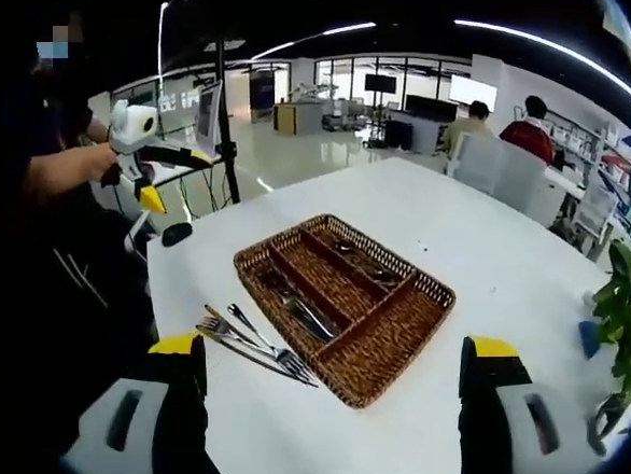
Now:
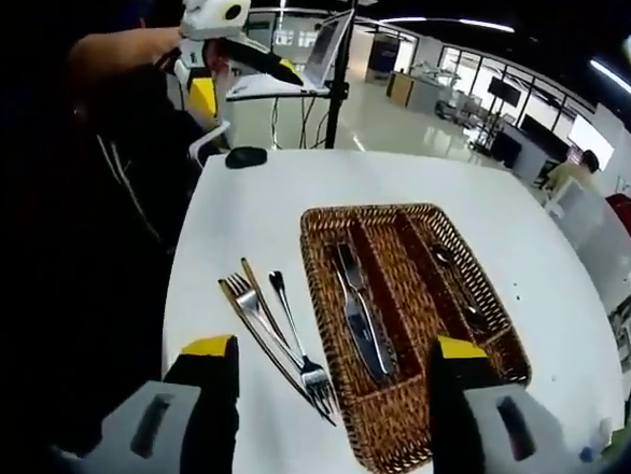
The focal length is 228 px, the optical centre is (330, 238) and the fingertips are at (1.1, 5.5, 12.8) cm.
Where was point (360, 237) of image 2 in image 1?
[279, 259]
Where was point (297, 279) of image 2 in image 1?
[248, 303]
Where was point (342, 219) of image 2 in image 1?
[262, 251]
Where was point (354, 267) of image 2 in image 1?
[283, 281]
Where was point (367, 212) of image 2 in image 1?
[277, 240]
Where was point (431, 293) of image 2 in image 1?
[345, 275]
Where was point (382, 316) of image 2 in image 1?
[314, 302]
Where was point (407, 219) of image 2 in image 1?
[309, 233]
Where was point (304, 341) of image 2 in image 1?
[269, 339]
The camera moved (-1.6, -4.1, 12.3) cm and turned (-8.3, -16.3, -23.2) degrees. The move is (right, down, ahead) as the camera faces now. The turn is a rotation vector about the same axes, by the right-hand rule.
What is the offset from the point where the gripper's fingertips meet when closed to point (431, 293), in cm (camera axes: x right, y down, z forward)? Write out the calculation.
Same point in image 1: (345, 275)
Lens distortion: too large to triangulate
Depth by eye ≈ 30.5 cm
Right of the camera ≈ 14.9 cm
Down from the camera ≈ 8.1 cm
Offset = (right, down, depth) - fingertips = (14.9, 8.1, 30.5) - (1.1, 5.5, 12.8) = (13.8, 2.6, 17.7) cm
Between the fingers? no
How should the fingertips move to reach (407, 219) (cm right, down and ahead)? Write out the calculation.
Same point in image 1: (309, 233)
Lens distortion: too large to triangulate
Depth by eye ≈ 35.0 cm
Right of the camera ≈ 12.4 cm
Down from the camera ≈ -3.1 cm
Offset = (right, down, depth) - fingertips = (12.4, -3.1, 35.0) - (1.1, 5.5, 12.8) = (11.3, -8.6, 22.2) cm
Between the fingers? no
